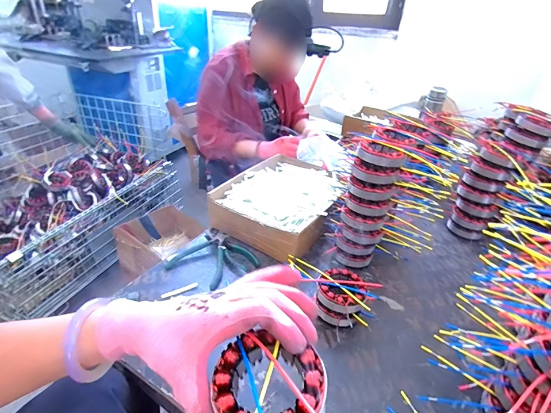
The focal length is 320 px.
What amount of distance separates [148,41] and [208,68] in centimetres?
96.0

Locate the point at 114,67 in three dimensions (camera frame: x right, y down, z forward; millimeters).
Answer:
(-861, -744, 1732)

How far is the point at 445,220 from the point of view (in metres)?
0.841

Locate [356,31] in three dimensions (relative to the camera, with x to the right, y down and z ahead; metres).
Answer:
(0.474, -1.016, 1.889)

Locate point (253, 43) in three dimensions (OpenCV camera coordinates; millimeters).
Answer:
(-69, -509, 1012)

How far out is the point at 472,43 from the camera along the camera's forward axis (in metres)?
1.670

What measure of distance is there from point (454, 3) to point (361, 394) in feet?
6.269

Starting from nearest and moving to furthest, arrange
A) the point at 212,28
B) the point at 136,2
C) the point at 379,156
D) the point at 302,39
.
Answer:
the point at 379,156
the point at 302,39
the point at 136,2
the point at 212,28

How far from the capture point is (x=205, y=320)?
0.254 metres

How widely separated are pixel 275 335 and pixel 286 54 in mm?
1035

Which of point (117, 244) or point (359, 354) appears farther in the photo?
point (117, 244)

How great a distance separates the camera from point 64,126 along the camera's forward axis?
155.0cm

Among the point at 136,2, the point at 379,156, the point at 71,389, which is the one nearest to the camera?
the point at 71,389

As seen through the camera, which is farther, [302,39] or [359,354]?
[302,39]

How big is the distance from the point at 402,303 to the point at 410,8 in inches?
68.36

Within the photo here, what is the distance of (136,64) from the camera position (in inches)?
71.93

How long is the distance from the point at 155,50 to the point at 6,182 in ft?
3.326

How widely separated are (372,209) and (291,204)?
190 millimetres

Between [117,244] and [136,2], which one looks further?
[136,2]

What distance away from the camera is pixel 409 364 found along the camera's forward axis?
1.695 ft

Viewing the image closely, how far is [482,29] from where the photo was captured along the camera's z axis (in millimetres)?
1622

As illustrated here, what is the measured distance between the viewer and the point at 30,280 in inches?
41.23

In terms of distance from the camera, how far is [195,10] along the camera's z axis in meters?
2.062
